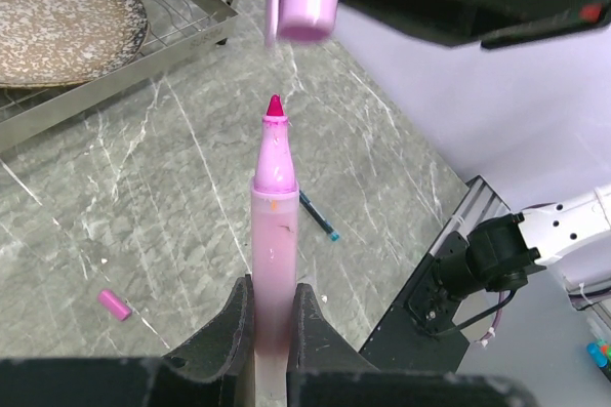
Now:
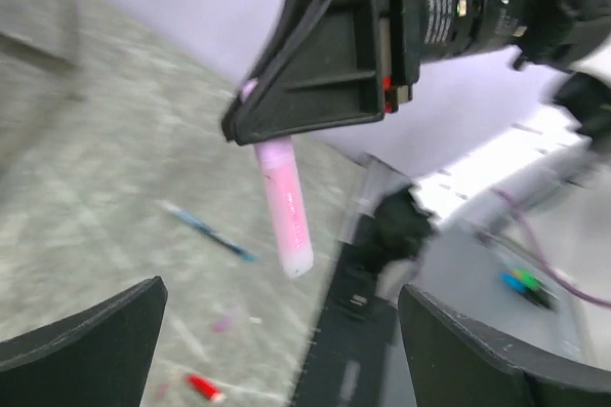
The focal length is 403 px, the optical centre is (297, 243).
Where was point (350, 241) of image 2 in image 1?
[435, 254]
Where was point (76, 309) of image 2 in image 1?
[167, 228]
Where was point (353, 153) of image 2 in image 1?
[462, 171]
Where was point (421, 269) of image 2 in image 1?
[501, 307]
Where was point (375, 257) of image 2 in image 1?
[461, 280]
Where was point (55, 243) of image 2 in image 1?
[166, 164]
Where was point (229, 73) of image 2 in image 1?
[362, 58]
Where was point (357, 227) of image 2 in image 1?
[445, 241]
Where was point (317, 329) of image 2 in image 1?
[377, 326]
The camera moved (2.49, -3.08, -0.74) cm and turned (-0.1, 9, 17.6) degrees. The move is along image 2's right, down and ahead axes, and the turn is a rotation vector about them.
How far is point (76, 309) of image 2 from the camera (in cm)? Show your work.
Same point in image 1: (167, 228)
Lens distortion: small
Corrected for the turn = (167, 228) rotated by (0.1, -9, -17.6) degrees = (95, 279)
Disparity in y = 279 - 309 = -30 px
Pixels from centre = 279 - 243 = 36 px
Depth = (focal length * move down - pixels from centre * move ahead) / disparity = (403 * (-3.08) - 36 * (-0.74)) / (-30) = (-1241.24 - (-26.64)) / (-30) = -1214.6 / (-30) = 40.5 cm
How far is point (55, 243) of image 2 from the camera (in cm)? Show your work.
Same point in image 1: (166, 164)
Lens distortion: small
Corrected for the turn = (166, 164) rotated by (0.1, -9, -17.6) degrees = (73, 214)
Disparity in y = 214 - 243 = -29 px
Pixels from centre = 214 - 243 = -29 px
Depth = (focal length * move down - pixels from centre * move ahead) / disparity = (403 * (-3.08) - (-29) * (-0.74)) / (-29) = (-1241.24 - 21.46) / (-29) = -1262.7 / (-29) = 43.5 cm
